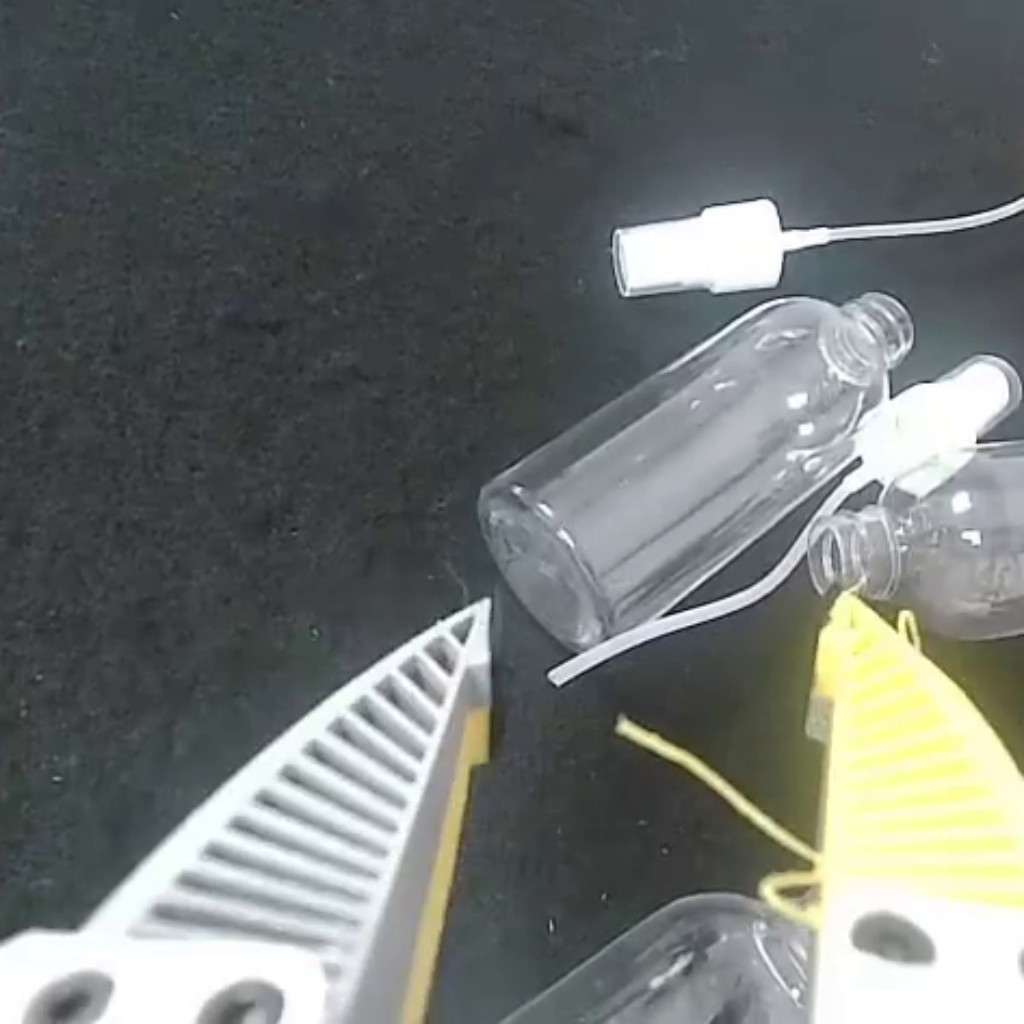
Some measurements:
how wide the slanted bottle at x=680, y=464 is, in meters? Something like 0.040 m.
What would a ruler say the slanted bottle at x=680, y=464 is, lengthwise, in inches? Approximately 4.4 in.
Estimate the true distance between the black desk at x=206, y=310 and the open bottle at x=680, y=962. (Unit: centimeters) Around 18.1 cm, point to point.
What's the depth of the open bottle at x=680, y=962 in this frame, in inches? 7.0 in.
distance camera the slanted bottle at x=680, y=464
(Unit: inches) 7.6 in.
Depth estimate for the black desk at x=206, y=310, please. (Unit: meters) 0.241 m.
